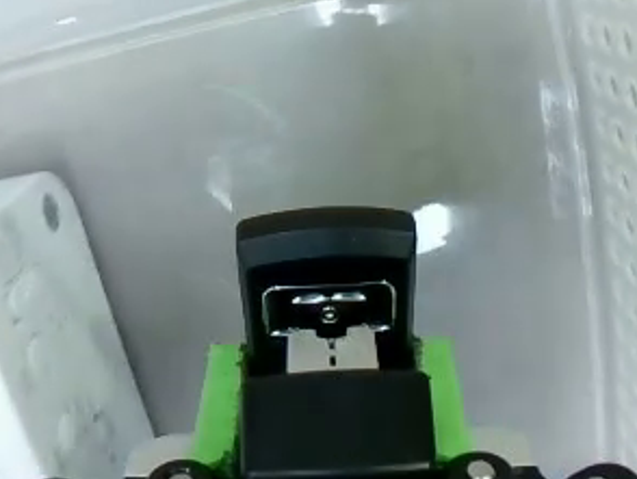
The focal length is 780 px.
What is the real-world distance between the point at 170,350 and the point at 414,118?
10.0 cm

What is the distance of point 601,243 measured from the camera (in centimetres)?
21.0

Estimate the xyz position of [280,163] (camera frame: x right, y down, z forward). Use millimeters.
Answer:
(-10, -20, 209)

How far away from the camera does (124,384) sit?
0.22 metres

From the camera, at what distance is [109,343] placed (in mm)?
217

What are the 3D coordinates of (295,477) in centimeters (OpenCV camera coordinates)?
(-0.3, 3.5, 11.1)

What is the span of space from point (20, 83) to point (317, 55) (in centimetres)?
8.4

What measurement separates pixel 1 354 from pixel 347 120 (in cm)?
10.6

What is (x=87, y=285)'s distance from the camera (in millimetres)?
211

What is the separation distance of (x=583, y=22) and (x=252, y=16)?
0.281 feet

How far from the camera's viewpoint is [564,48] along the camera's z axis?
194mm

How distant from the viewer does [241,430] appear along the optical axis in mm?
118

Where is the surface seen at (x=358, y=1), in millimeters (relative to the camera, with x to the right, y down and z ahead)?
(11, -61, 192)

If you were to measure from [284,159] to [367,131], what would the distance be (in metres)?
0.02

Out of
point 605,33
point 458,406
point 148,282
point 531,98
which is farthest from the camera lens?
point 148,282

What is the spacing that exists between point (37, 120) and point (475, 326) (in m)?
0.14

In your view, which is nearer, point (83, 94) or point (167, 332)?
point (83, 94)

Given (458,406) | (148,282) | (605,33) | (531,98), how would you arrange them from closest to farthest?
1. (458,406)
2. (605,33)
3. (531,98)
4. (148,282)

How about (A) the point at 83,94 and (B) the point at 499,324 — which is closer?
(A) the point at 83,94

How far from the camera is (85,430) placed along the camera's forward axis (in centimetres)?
18.8

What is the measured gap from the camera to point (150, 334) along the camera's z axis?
0.23 meters

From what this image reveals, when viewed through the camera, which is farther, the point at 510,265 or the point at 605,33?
the point at 510,265

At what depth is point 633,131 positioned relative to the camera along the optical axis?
170 millimetres
